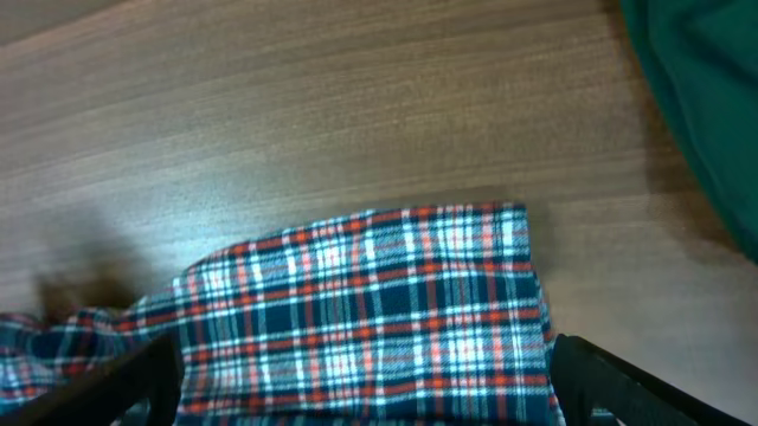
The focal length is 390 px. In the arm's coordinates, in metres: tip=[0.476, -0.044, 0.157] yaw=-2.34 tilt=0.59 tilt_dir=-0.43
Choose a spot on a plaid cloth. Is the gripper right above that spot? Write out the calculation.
Plaid cloth: pixel (364, 317)
Spot straight below the gripper: (429, 294)
Error right in the picture ≈ -0.046 m
Error up in the picture ≈ -0.017 m
Picture right, in the arm's axes = (cos(yaw), sin(yaw)) = (cos(-2.34), sin(-2.34)) = (-0.696, -0.718)
Picture up, in the arm's axes = (-sin(yaw), cos(yaw)) = (0.718, -0.696)
Move = error right × picture right + error up × picture up = -0.046 × (-0.696, -0.718) + (-0.017) × (0.718, -0.696) = (0.020, 0.045) m
New position = tip + move = (0.476, -0.044) + (0.020, 0.045) = (0.496, 0.001) m
Length of the move = √(0.020² + 0.045²) = 0.049 m
Lined up (within 0.02 m)? 0.049 ≥ 0.02, so no
